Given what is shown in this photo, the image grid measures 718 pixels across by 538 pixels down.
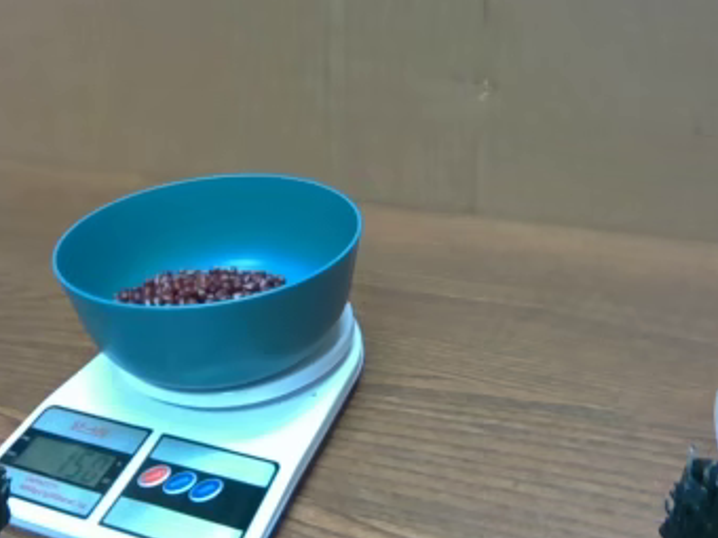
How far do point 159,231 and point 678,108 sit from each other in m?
0.412

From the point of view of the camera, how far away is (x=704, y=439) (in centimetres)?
37.0

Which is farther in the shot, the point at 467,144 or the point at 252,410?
the point at 467,144

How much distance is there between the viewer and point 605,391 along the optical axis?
0.408 m

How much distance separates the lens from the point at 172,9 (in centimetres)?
67.4

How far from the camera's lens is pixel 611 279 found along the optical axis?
52.8 centimetres

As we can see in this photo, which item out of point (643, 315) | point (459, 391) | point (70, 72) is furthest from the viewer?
point (70, 72)

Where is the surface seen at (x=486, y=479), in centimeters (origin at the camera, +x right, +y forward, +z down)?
(6.4, 34.9, 10.5)

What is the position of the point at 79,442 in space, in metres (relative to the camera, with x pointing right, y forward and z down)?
(-0.144, 0.351, 0.089)

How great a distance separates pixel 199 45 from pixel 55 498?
490mm

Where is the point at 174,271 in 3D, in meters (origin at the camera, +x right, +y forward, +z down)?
(-0.121, 0.447, 0.001)

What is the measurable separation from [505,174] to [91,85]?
0.467m

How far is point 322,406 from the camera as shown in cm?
36.7

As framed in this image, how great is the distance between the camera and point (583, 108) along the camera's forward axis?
0.572m

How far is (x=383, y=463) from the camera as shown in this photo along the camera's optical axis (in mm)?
361

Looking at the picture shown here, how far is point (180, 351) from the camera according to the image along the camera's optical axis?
320 millimetres

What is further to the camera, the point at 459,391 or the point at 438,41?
the point at 438,41

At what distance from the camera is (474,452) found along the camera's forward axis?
36.5cm

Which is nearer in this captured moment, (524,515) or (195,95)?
(524,515)

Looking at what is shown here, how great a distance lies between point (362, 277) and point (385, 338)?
0.292 feet

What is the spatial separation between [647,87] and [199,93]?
429mm

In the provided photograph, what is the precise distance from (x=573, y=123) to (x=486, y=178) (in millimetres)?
91

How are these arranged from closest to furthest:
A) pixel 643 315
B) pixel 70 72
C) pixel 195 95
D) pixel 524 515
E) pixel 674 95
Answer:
pixel 524 515
pixel 643 315
pixel 674 95
pixel 195 95
pixel 70 72
